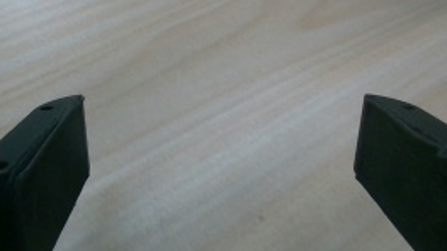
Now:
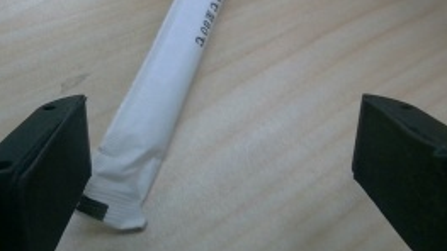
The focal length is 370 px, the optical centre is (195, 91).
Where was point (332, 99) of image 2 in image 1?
out of view
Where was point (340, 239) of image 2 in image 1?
out of view
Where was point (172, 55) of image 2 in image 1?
out of view
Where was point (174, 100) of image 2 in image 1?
out of view
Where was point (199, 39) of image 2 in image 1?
out of view
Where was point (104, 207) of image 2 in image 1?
out of view
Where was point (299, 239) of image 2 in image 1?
out of view
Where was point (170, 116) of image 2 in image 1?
out of view
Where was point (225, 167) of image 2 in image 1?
out of view
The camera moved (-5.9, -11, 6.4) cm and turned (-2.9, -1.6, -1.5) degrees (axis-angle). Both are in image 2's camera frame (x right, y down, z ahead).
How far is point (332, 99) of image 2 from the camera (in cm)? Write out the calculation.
Match in image 1: out of view, so can't triangulate
Estimated depth: about 13.9 cm
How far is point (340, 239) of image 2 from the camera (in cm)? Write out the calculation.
Match in image 1: out of view, so can't triangulate
Estimated depth: about 11.4 cm
